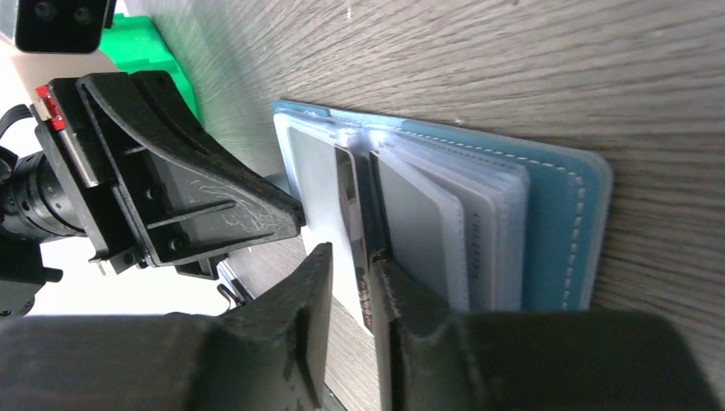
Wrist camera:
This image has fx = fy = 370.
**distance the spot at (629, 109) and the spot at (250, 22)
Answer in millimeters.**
177 mm

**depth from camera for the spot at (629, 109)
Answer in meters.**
0.062 m

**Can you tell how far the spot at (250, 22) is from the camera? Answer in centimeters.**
18.5 cm

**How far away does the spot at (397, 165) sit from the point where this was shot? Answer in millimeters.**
104 mm

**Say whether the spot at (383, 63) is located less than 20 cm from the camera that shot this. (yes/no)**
yes

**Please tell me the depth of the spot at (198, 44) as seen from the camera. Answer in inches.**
11.2 in

